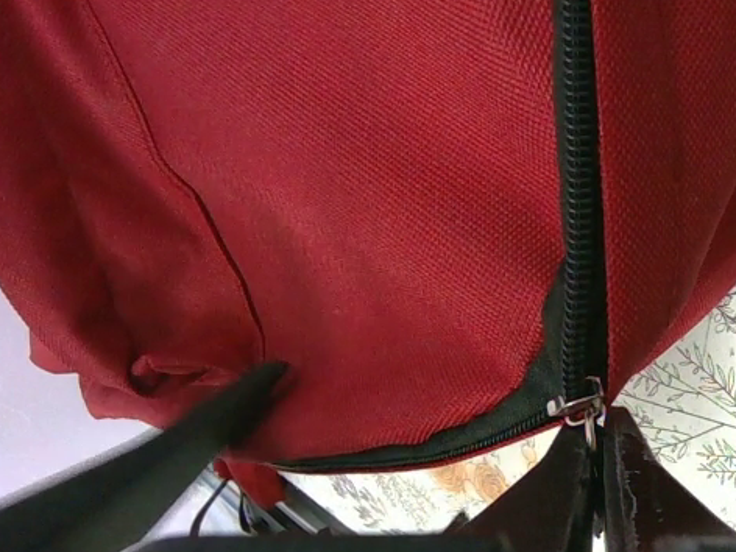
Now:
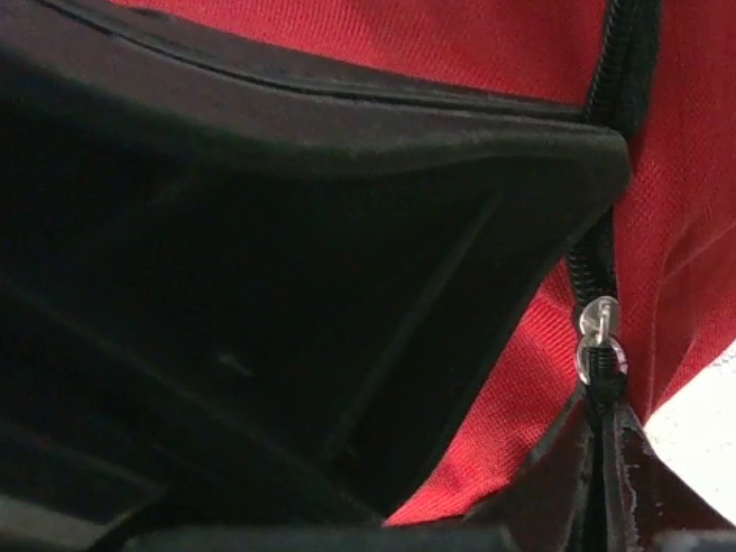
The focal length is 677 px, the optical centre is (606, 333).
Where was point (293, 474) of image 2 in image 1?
moved
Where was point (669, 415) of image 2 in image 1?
hidden
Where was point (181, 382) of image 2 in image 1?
moved
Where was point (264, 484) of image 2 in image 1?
moved
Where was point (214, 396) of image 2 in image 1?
out of view
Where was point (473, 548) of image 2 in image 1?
on the gripper
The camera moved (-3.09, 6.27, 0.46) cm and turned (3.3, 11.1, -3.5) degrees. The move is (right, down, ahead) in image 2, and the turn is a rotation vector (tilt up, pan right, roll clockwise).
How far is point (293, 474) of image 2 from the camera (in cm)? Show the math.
In image 1: it moved, so can't triangulate
Depth by eye: about 8.2 cm
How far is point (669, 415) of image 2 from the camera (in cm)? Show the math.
In image 1: hidden, so can't triangulate
Depth by eye: about 25.2 cm
